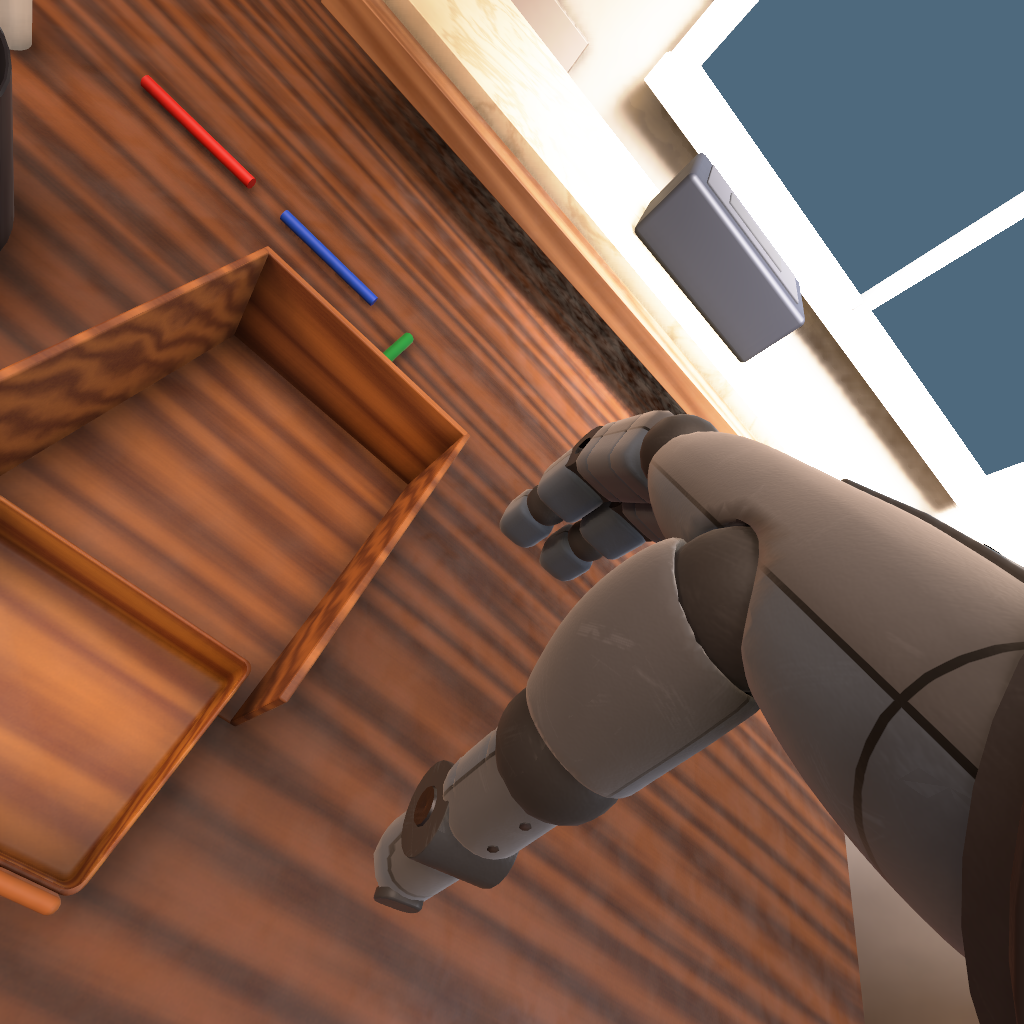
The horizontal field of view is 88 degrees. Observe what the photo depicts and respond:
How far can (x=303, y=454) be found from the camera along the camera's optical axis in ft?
1.847

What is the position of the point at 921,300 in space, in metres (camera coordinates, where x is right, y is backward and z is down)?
(1.119, -1.432, -0.578)

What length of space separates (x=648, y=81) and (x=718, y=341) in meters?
0.694

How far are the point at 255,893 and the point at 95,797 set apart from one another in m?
0.134

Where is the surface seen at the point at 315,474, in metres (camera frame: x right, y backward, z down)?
(-0.211, -0.562, -0.040)

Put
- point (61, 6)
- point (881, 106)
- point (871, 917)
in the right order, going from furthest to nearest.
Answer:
1. point (871, 917)
2. point (881, 106)
3. point (61, 6)

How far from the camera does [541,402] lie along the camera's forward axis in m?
0.900

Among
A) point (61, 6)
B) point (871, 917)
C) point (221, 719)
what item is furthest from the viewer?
point (871, 917)

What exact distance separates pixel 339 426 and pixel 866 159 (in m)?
1.475

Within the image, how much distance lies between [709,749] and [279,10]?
1.395 meters

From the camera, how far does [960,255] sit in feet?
4.238

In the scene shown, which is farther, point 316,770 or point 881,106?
point 881,106

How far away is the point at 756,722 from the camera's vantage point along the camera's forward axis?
91.7cm

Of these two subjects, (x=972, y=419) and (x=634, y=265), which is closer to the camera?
(x=634, y=265)

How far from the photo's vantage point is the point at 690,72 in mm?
1242

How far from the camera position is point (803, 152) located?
131.2cm

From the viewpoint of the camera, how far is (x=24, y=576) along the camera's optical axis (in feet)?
1.237

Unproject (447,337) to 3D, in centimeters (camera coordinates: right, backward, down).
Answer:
(-10.0, -80.9, -26.9)

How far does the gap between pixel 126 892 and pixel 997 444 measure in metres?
2.200

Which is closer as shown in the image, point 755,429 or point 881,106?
point 755,429

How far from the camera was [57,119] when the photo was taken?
54.5 centimetres

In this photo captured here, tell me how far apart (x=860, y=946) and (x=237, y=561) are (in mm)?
2026

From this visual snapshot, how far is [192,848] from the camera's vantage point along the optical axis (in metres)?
0.379
